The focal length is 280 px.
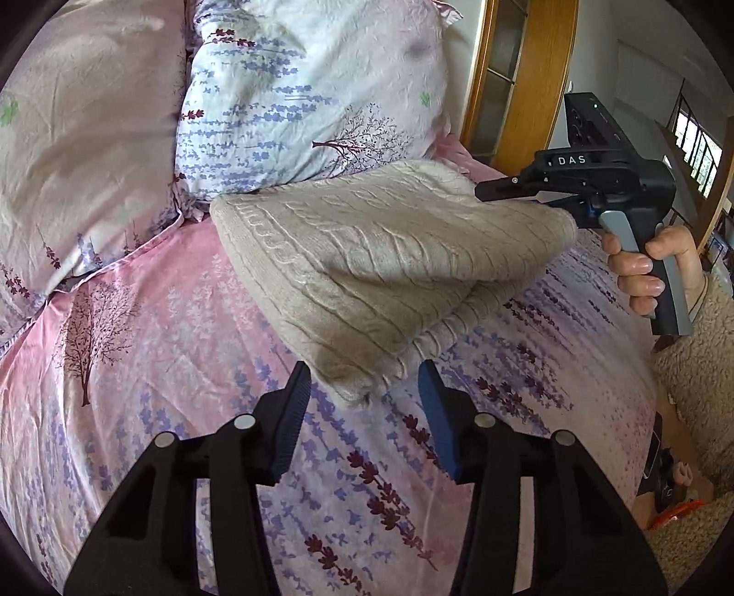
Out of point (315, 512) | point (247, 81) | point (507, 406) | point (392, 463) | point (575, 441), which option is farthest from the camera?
point (247, 81)

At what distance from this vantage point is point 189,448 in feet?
0.212

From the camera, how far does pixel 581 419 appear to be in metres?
0.146

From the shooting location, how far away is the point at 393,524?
0.106m

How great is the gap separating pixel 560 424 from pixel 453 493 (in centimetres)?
9.3

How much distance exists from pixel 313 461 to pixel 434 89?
456mm

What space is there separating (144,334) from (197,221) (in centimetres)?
16.3

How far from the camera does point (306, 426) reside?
142 mm

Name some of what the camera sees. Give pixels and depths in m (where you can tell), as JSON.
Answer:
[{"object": "pillow", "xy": [298, 92], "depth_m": 0.230}, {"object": "beige cable-knit garment", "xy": [367, 257]}, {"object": "pink floral bedspread", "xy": [138, 321], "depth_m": 0.163}]

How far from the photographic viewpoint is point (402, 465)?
131 millimetres

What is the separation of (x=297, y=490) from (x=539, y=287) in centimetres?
27.7

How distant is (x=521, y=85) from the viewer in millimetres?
1077

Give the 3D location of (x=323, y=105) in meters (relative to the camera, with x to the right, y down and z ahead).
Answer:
(-0.046, -0.210, 0.251)

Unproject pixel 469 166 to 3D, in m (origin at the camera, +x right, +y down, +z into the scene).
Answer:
(0.220, -0.280, 0.518)

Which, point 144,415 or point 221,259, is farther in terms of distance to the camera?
point 221,259

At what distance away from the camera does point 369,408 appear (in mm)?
154

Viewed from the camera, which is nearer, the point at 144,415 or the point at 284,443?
the point at 284,443

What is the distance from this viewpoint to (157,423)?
11.7 cm
